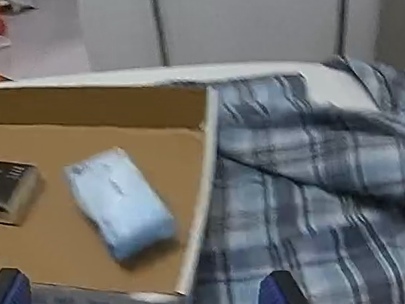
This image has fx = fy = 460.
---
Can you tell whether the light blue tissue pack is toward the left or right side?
Left

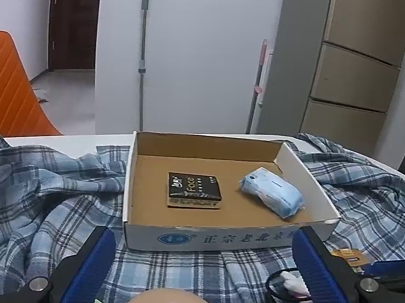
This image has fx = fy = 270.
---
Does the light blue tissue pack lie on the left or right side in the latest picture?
Right

